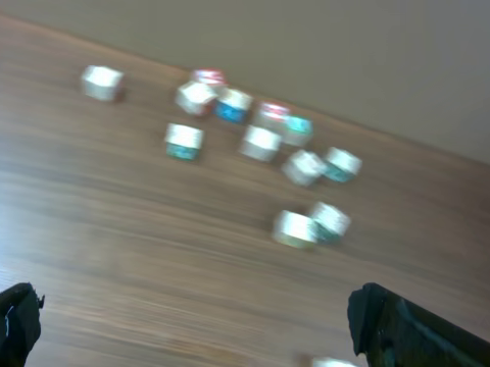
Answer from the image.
A straight line from the cat cube at x=343, y=162 to the pale cube at x=304, y=167 would be 6.2 centimeters long.
The cat cube at x=343, y=162 measures 4.5 centimeters across.
The range from the camera to the cat cube at x=343, y=162 is 45.5 centimeters.
